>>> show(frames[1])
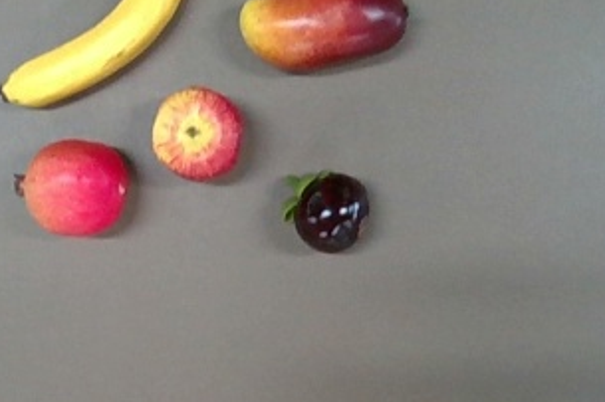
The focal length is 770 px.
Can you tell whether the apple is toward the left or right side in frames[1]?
Left
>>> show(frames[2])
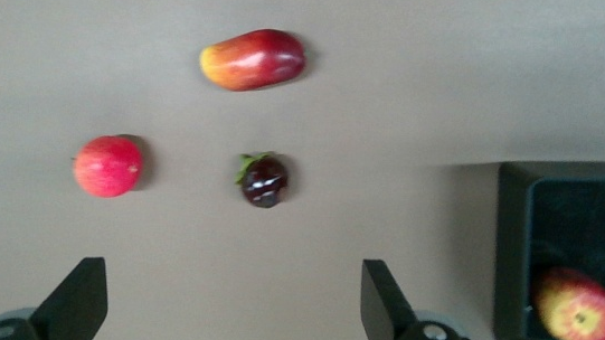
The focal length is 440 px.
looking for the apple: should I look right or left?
Right
